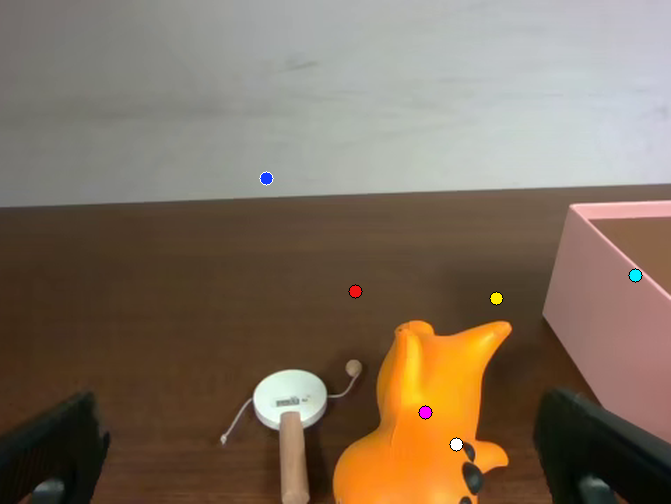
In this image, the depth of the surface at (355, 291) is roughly 42.7 cm.
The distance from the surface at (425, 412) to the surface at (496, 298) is 20.8 cm.
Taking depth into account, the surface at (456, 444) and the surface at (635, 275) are 15.3 cm apart.
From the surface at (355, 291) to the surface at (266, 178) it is 25.9 cm.
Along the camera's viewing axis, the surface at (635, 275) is 27.2 cm out.
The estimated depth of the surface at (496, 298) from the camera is 40.9 cm.
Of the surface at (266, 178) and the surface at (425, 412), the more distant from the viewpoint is the surface at (266, 178).
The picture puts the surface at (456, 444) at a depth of 21.9 cm.
